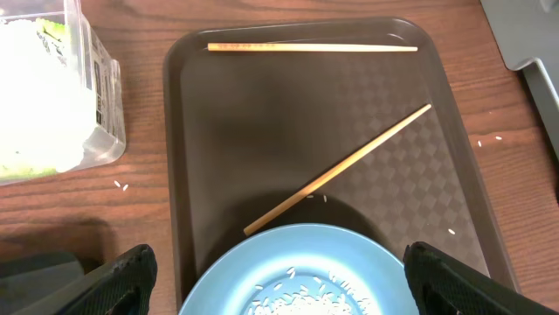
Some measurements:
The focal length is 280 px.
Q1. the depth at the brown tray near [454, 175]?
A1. about 295 mm

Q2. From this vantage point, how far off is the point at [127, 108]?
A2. about 285 mm

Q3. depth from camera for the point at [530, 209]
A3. about 296 mm

